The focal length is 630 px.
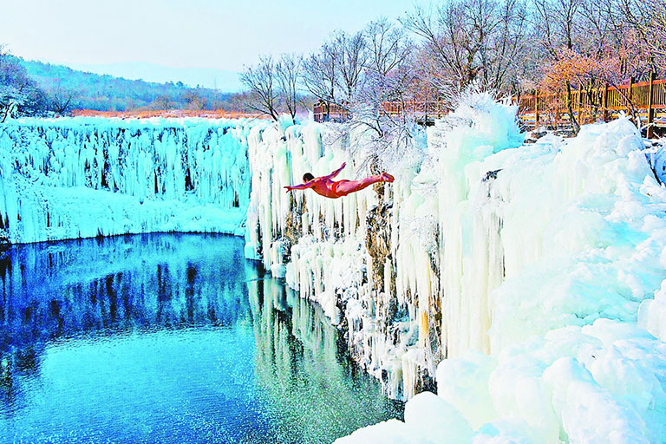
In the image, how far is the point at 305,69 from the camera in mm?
32094

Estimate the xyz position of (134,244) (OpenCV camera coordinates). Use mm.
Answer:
(-7708, 894, 24547)

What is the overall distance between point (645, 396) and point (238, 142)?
24946 millimetres

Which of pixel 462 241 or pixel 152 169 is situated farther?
pixel 152 169

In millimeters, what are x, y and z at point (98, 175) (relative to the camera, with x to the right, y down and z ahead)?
(-9933, -1965, 26719)

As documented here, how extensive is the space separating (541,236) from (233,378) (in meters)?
8.00

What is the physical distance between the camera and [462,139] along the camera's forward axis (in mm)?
8203

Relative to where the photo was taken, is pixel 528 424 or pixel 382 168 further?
pixel 382 168

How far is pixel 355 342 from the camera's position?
13.0 meters

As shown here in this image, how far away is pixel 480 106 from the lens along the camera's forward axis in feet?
29.5

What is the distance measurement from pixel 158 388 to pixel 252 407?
2087mm

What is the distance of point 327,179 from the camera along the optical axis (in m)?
10.3

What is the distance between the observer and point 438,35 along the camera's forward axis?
19.6 m

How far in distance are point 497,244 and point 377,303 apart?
634 centimetres

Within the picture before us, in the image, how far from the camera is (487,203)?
22.2 feet

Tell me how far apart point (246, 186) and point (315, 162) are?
10437mm

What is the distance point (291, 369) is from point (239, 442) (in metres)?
2.98

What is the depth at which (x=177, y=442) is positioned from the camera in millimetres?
9562

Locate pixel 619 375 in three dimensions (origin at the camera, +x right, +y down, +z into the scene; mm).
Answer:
(1153, 619, 2539)

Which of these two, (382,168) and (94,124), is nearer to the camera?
(382,168)

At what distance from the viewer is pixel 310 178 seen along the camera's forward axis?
9914mm

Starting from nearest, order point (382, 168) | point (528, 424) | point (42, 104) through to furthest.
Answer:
point (528, 424) < point (382, 168) < point (42, 104)

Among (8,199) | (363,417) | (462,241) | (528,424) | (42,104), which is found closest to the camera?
(528,424)
